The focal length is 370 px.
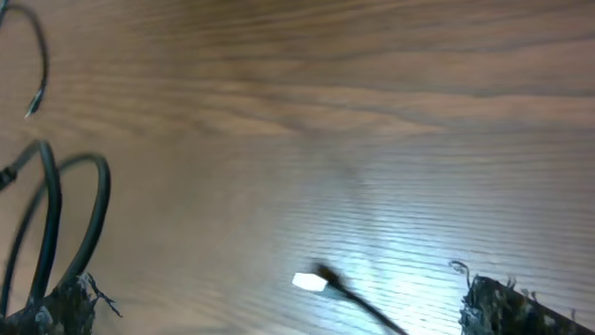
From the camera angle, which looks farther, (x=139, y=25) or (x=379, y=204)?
(x=139, y=25)

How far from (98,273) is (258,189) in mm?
261

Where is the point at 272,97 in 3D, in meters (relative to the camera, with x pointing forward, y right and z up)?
(0.294, -0.020, 0.055)

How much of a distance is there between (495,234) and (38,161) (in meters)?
0.50

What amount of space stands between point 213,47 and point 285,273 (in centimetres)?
19.8

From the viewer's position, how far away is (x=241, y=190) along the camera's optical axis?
12.51 inches

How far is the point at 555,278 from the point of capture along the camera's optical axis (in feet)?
0.74

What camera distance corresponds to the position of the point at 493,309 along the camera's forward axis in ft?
0.28

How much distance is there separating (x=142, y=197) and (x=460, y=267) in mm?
297

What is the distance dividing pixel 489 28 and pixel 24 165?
539mm

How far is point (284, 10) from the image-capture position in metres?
0.28

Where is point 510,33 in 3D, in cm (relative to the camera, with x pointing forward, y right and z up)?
(22.2, 12.0, 7.5)

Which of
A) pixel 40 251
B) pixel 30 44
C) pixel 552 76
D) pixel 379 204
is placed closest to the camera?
pixel 552 76

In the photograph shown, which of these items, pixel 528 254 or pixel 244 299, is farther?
pixel 244 299

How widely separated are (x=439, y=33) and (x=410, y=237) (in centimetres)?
13.2

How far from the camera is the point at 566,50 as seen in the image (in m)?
0.21

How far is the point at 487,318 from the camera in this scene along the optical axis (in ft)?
0.29

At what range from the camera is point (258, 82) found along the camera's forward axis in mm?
298

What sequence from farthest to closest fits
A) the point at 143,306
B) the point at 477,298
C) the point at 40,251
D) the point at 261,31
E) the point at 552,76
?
the point at 40,251
the point at 143,306
the point at 261,31
the point at 552,76
the point at 477,298

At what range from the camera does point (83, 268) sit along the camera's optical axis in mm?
438

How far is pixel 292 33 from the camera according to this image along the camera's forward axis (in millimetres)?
280

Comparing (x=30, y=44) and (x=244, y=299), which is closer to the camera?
(x=244, y=299)

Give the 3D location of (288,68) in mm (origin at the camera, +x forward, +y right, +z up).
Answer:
(285, -8, 74)
